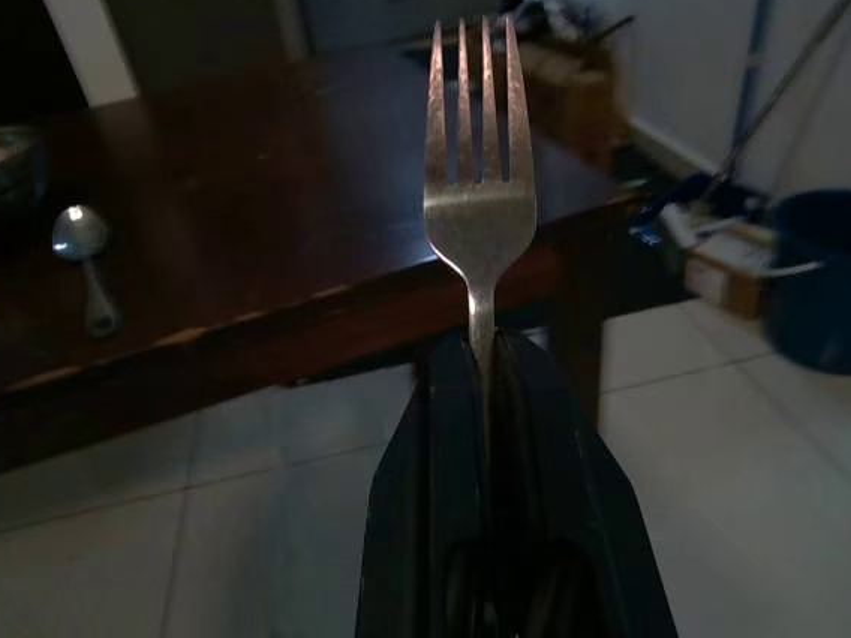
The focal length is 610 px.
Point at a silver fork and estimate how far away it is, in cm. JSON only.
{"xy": [480, 217], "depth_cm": 12.1}
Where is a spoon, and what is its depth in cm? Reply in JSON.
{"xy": [80, 232], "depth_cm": 48.5}
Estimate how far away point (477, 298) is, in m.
0.11
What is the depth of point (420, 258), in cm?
41.8
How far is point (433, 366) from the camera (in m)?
0.09
